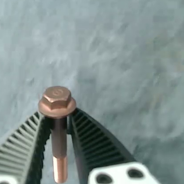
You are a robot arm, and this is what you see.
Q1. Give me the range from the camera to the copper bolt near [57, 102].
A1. 11.2 cm, roughly.

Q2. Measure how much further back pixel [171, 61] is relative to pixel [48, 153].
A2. The gap is 3.0 cm.

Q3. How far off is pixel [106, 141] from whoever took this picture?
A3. I'd estimate 9.9 cm.

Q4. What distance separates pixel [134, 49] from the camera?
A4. Roughly 20.9 cm from the viewpoint.

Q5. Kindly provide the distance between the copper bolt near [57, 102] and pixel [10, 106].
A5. It's about 10.3 cm.

